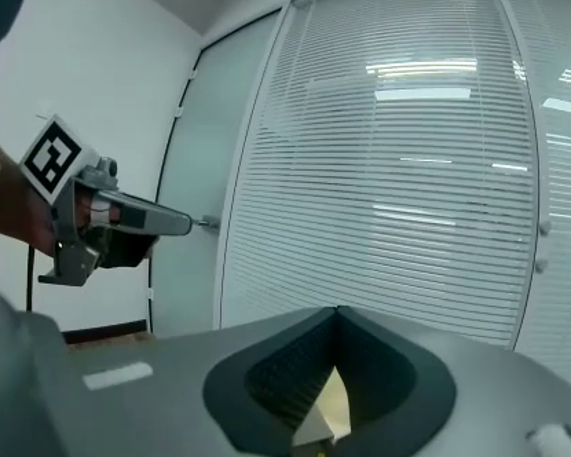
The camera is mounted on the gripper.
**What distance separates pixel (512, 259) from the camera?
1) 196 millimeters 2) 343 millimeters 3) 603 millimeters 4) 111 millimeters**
2) 343 millimeters

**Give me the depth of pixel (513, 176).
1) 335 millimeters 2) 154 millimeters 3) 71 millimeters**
1) 335 millimeters

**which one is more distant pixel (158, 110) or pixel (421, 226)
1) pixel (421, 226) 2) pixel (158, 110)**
2) pixel (158, 110)

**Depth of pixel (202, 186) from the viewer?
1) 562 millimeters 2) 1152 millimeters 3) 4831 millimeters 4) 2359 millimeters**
2) 1152 millimeters

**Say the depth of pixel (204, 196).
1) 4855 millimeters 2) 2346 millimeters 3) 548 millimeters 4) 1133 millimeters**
4) 1133 millimeters

